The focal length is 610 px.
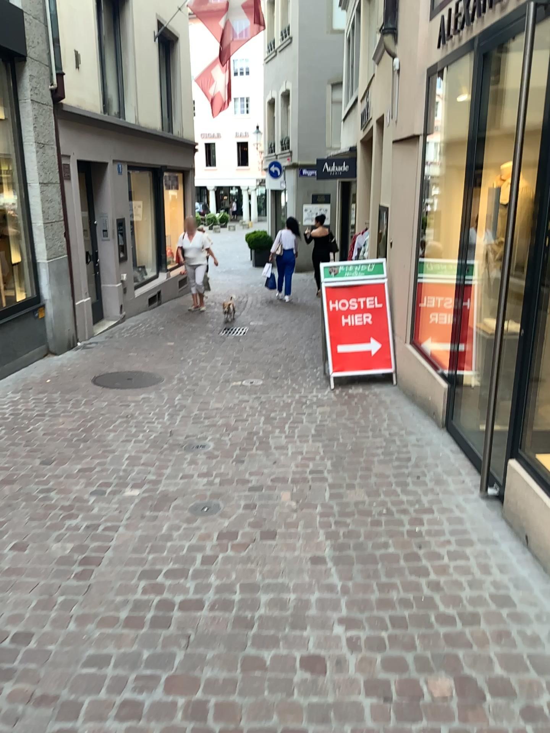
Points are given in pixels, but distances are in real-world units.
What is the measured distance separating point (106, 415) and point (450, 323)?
107 inches

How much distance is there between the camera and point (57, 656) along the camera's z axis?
223 centimetres

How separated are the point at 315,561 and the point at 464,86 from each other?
2985 mm

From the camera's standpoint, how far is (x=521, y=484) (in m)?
2.98

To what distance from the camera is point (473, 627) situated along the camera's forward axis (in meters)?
2.34

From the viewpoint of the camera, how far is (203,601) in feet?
8.30

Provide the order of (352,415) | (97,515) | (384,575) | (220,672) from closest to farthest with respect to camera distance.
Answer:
1. (220,672)
2. (384,575)
3. (97,515)
4. (352,415)

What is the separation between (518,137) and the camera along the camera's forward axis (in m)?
2.86

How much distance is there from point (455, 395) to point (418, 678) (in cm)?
246

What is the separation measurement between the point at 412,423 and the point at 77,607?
2741 millimetres

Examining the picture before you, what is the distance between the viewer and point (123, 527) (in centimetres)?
316

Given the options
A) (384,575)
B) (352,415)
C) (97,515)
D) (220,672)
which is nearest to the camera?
(220,672)

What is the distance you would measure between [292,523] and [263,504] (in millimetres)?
278

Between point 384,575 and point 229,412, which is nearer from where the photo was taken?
point 384,575

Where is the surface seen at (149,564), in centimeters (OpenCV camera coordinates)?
(-57, 95, 282)

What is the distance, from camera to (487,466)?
3.34 m

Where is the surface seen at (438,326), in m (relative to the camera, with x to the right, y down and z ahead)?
(1.18, -0.23, 4.38)

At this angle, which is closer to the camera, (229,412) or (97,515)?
(97,515)

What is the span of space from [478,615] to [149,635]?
1.28 m

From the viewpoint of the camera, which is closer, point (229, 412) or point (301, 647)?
point (301, 647)

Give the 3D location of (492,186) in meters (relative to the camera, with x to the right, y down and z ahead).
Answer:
(1.12, -0.88, 3.13)

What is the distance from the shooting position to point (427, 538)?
2.95 metres

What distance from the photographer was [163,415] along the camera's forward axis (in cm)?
486
